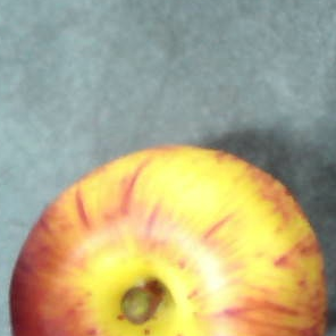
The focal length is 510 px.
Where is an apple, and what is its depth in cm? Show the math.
Location: (172, 291)
Edges: (10, 293), (326, 293)
Size in the image = 326 − 10 = 316 px
True size ≈ 6.6 cm
Depth = focal length × true size / size in the image = 510 × 6.6 / 316 = 10.7 cm
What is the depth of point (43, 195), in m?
0.170
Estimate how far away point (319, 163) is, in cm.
15.3
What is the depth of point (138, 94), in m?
0.163
